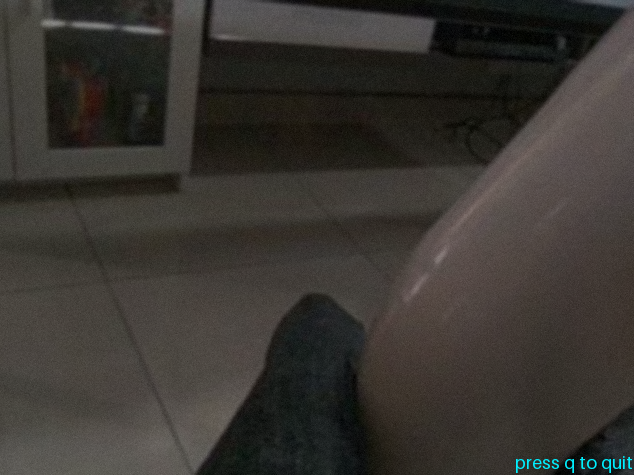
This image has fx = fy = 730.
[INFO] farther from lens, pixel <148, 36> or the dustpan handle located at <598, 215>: Pixel <148, 36>
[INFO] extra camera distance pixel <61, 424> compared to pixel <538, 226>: 89.6 cm
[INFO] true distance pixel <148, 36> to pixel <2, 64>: 24.7 cm
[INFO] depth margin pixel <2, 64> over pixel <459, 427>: 119.0 cm
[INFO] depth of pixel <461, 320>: 6.2 cm
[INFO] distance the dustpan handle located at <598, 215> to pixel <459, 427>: 2.2 cm
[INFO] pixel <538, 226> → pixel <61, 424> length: 99.2 cm
